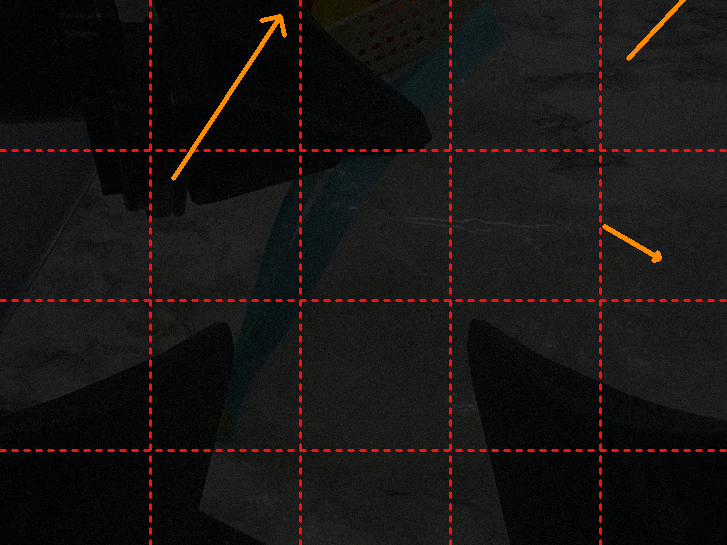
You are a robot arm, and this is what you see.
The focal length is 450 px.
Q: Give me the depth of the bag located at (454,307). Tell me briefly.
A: The bag located at (454,307) has a depth from the camera of 0.363 meters.
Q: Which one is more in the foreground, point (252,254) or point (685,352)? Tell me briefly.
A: Of point (252,254) and point (685,352), the one in front from the camera's view is point (685,352).
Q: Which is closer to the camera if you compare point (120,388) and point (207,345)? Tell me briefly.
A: The nearer to the camera, of point (120,388) and point (207,345), is point (120,388).
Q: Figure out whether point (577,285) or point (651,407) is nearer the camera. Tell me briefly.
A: From the camera's viewpoint, the closer of point (651,407) and point (577,285) is point (651,407).
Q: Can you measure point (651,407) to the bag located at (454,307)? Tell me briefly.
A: Point (651,407) and the bag located at (454,307) sit about 0.282 meters from each other.
